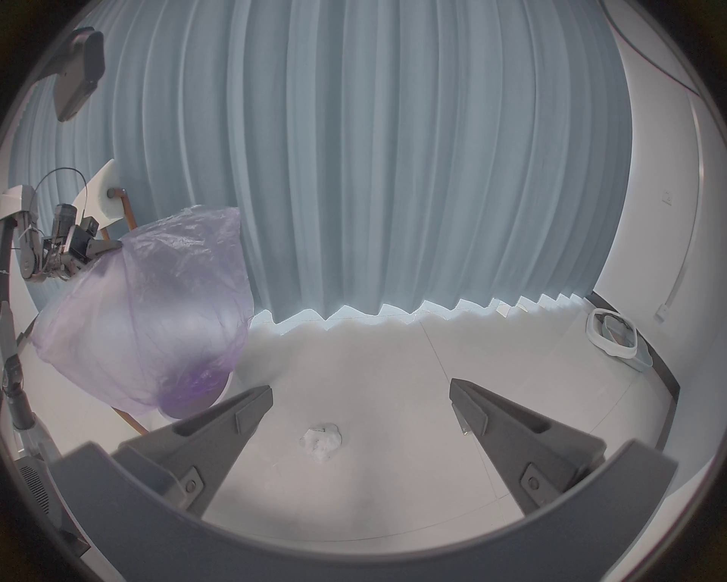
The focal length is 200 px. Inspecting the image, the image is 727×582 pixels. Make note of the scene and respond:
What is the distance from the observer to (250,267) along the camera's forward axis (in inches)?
27.61

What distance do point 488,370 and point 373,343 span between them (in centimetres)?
44.2

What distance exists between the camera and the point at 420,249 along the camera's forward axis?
2.308 ft

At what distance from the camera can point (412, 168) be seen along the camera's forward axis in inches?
21.34

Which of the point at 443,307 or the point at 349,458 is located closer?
the point at 349,458

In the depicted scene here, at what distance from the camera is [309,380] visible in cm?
60.0

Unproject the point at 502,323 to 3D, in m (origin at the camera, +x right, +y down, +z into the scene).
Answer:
(0.651, 0.152, 0.815)

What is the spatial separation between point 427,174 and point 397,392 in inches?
27.02

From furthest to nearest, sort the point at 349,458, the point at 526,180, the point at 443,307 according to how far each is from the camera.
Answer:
the point at 443,307 → the point at 526,180 → the point at 349,458

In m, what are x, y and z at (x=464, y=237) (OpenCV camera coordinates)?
(0.369, -0.200, 0.673)

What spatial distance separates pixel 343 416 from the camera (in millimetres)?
505

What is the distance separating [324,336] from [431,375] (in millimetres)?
429

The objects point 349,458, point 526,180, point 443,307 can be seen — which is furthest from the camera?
point 443,307

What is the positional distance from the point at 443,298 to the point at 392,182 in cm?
53.7

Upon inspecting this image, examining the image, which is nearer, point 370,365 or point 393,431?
point 393,431

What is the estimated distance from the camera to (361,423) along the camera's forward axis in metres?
0.488

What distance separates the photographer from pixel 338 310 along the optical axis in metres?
0.894

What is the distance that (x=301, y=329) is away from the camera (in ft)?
2.609

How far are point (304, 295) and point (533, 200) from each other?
3.205 feet

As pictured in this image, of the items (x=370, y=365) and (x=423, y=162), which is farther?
(x=370, y=365)

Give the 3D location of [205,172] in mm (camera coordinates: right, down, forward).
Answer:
(-498, -368, 449)

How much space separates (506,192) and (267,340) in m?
1.064

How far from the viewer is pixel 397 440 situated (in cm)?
44.6
